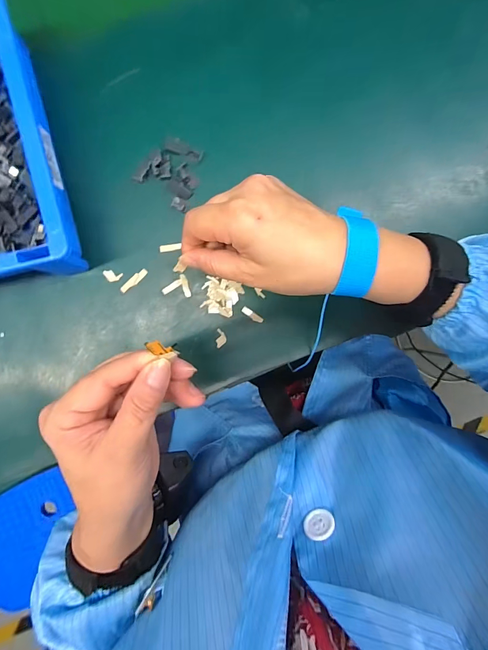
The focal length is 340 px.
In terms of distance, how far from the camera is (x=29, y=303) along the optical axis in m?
0.316

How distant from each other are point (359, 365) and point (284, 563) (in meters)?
0.272

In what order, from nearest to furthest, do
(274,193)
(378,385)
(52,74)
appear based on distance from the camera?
(274,193) → (52,74) → (378,385)

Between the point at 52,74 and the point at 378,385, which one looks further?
the point at 378,385

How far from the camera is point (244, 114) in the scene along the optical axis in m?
0.314

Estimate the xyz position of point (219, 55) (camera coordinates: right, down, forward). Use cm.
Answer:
(-2.2, -24.7, 30.4)

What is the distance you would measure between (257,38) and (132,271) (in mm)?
242

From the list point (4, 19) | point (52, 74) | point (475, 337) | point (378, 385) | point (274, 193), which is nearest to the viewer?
point (274, 193)

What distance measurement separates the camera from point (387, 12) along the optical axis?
0.985ft

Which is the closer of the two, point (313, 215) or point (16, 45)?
point (313, 215)

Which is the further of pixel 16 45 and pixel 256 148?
pixel 256 148

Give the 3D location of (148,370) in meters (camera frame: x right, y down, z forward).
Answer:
(-0.053, 0.025, 0.194)

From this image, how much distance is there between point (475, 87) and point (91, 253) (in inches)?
15.23

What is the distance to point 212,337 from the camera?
324 mm

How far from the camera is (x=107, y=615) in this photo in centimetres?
23.6

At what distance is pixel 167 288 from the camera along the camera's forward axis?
1.049ft

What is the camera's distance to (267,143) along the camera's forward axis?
1.045 feet

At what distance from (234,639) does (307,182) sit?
1.108 feet

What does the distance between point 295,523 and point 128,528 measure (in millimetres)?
107

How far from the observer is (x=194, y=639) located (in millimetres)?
199

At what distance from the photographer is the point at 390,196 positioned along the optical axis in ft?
1.049

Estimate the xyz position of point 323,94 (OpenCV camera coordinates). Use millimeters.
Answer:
(74, -216, 310)

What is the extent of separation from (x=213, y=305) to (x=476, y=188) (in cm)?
27.8
